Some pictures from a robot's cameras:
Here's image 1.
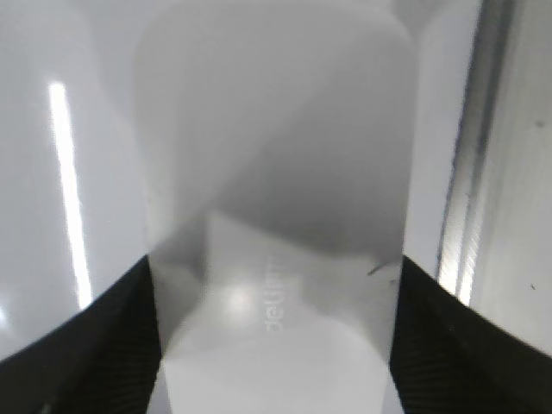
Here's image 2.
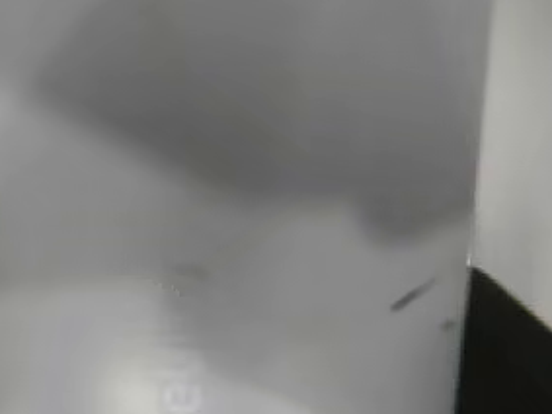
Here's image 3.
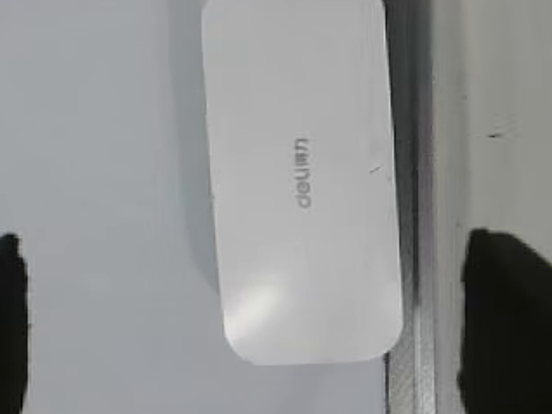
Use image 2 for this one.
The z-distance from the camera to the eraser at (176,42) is nine centimetres.
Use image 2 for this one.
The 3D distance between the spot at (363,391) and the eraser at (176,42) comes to five centimetres.
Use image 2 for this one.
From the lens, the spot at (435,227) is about ten centimetres away.
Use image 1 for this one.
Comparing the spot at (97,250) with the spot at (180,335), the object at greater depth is the spot at (97,250).
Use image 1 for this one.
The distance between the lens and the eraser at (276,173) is ten centimetres.
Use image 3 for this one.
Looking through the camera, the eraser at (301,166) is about twenty-seven centimetres away.
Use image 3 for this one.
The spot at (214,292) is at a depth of thirty-one centimetres.
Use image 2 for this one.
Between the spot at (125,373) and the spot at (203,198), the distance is two centimetres.
